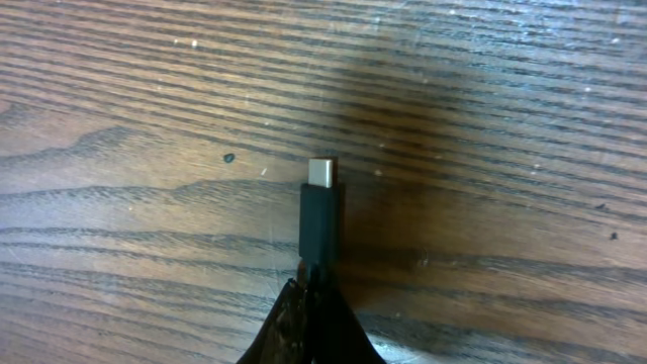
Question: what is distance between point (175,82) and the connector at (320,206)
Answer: 5.9 centimeters

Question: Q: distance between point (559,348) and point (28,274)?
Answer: 18.5 centimeters

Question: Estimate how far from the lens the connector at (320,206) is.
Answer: 7.9 centimeters

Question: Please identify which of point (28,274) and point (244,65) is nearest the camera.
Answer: Point (244,65)

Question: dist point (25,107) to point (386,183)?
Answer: 12.8 centimeters

